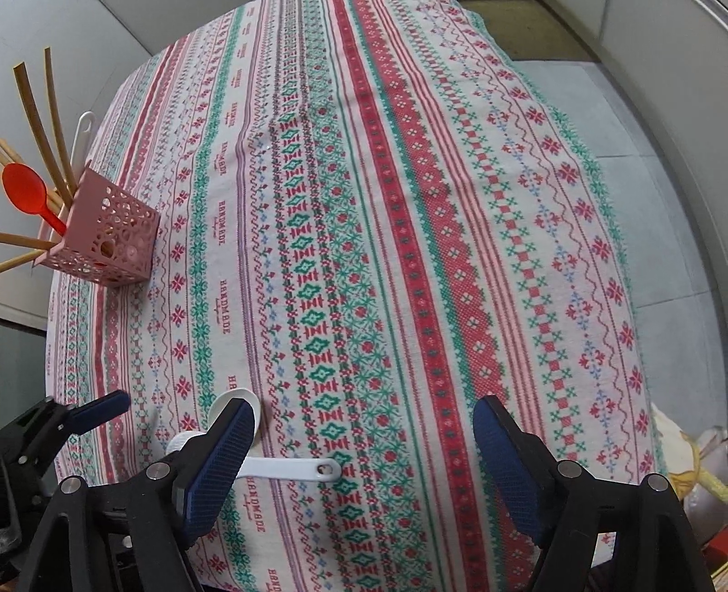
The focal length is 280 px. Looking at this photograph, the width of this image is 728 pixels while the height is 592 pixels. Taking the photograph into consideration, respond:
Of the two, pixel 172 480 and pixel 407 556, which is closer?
pixel 172 480

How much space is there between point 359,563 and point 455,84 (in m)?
0.364

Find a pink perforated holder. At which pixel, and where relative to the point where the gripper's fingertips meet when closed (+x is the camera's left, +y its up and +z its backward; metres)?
[109,237], offset (0.202, 0.087, -0.064)

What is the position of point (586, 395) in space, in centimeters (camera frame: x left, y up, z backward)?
(-13.5, -5.7, -14.9)

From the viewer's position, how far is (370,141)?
8.51 inches

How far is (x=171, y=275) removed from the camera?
0.232 m

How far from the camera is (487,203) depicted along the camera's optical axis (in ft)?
0.626

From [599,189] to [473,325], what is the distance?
5.61 inches

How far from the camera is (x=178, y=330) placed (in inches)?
8.62

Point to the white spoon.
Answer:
(252,415)

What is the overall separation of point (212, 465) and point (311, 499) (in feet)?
0.415

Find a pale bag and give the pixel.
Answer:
(701,456)

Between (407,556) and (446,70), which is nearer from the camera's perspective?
(407,556)

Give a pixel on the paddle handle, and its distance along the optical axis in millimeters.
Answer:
(291,469), 178 millimeters

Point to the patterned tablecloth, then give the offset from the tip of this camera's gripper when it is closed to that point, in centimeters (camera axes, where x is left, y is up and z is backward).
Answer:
(410, 228), offset (-3.1, 8.3, -7.1)

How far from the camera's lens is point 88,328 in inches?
9.27

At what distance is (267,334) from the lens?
0.205 metres

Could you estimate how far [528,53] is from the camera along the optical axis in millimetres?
509

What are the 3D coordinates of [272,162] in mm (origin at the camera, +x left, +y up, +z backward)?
(70, 110, -231)

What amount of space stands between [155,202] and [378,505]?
321mm

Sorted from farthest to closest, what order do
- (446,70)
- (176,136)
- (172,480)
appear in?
(176,136) > (446,70) > (172,480)

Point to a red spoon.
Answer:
(25, 189)

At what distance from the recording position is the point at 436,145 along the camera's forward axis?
20.5cm
